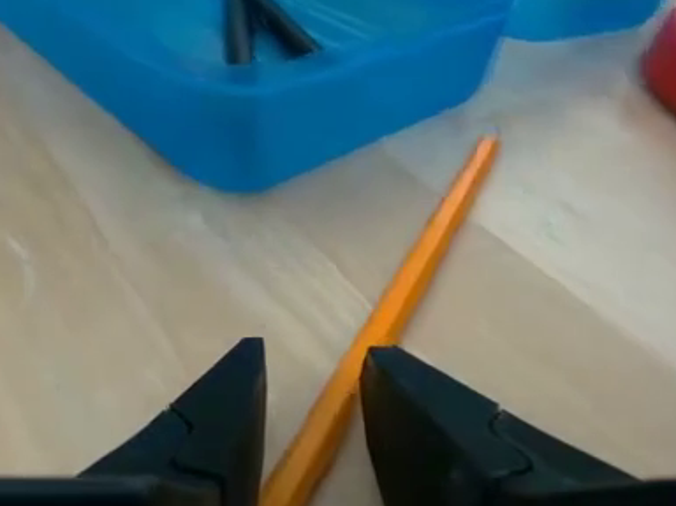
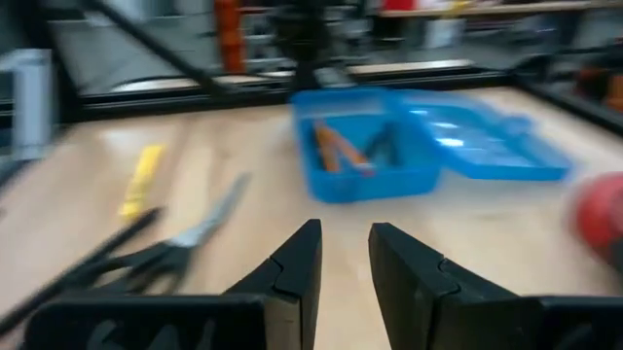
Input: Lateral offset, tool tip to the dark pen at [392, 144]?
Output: right: 3.3 in
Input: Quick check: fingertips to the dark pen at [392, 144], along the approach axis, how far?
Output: 11.0 in
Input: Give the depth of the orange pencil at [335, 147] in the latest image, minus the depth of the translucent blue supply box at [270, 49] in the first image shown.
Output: 4.9 in
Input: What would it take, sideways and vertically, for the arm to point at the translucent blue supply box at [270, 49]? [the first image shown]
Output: left: 0.2 in and up: 2.2 in
